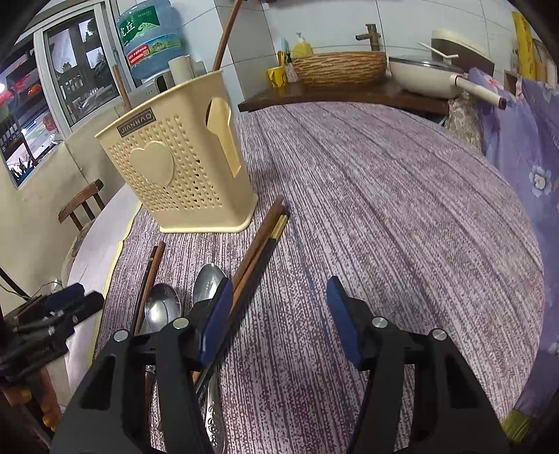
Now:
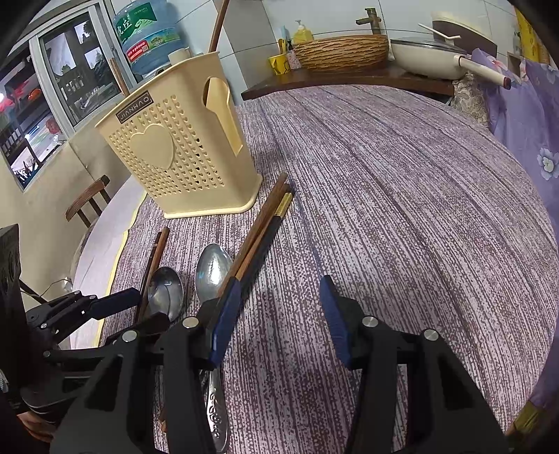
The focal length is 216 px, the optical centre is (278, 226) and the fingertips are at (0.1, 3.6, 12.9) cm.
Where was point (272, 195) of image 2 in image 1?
[268, 216]
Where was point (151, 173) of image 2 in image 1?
[149, 188]
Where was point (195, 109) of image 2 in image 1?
[197, 131]
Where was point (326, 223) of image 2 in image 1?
[319, 247]
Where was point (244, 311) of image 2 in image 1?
[240, 329]
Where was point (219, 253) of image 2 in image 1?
[217, 273]
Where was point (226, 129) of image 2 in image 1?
[226, 151]
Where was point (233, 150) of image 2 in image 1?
[232, 172]
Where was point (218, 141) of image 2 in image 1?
[218, 163]
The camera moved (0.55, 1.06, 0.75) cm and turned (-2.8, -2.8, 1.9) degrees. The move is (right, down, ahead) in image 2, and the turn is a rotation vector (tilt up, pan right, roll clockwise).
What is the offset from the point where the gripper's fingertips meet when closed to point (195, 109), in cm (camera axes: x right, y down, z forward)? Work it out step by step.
Same point in image 1: (197, 131)
Lens distortion: too large to triangulate
Depth ≈ 13.6 cm
Right of the camera ≈ -6.3 cm
Down from the camera ≈ -8.8 cm
Offset = (right, down, depth) − fingertips = (-6.3, -8.8, 13.6) − (0.1, 3.6, 12.9) = (-6.4, -12.4, 0.7) cm
Between the fingers? no
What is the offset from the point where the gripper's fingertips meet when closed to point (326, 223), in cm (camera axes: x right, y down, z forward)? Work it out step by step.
Same point in image 1: (319, 247)
Lens distortion: small
Without the rotation = (319, 247) rotated by (2.8, 2.8, -1.9) degrees = (330, 235)
Parallax in y = 235 − 223 = 12 px
Pixels from centre = 235 − 226 = 9 px
Depth = (focal length × move down − pixels from centre × move ahead) / parallax = (216 × 1.06 − 9 × 0.75) / 12 = (228.96 − 6.75) / 12 = 222.21 / 12 = 18.5 cm
Right of the camera = (x − centre x) × depth / focal length = (326 − 278) × 18.5 / 216 = 4.1 cm
Down from the camera = (y − centre y) × depth / focal length = (223 − 226) × 18.5 / 216 = -0.3 cm
Offset = (right, down, depth) − fingertips = (4.1, -0.3, 18.5) − (0.1, 3.6, 12.9) = (4.0, -3.9, 5.6) cm
Between the fingers? no
